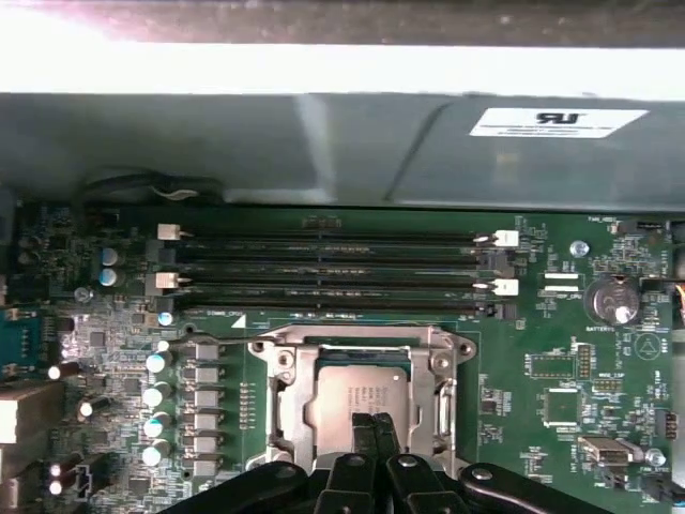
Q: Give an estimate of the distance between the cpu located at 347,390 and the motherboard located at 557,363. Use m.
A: Around 0.097 metres, point to point.
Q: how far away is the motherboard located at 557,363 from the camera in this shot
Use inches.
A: The motherboard located at 557,363 sits about 7.6 inches away.
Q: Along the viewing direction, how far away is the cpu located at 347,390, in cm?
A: About 18.5 centimetres from the camera.
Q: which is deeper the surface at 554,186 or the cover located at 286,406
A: The cover located at 286,406 is deeper.
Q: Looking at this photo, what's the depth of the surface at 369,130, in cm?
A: That's 9.7 centimetres.
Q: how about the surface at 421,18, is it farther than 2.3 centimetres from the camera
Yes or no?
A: Yes.
